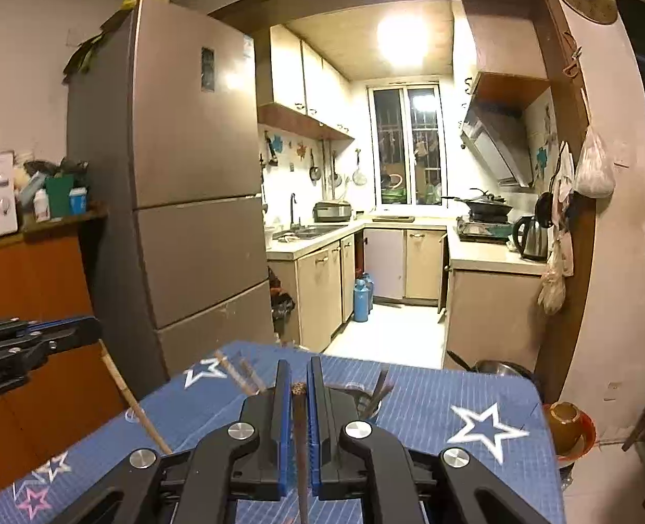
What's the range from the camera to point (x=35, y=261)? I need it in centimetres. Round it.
~64 centimetres
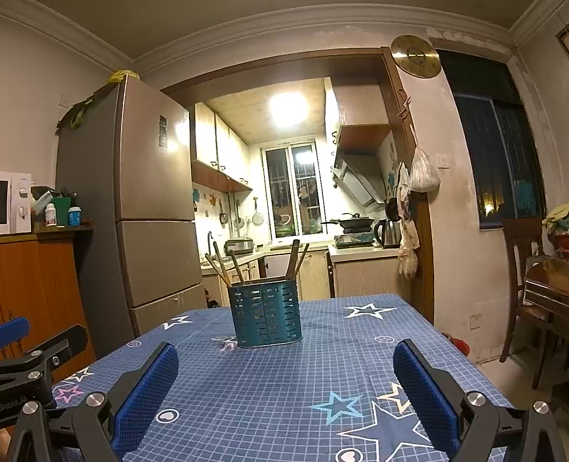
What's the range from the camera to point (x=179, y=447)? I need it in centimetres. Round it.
~22 centimetres
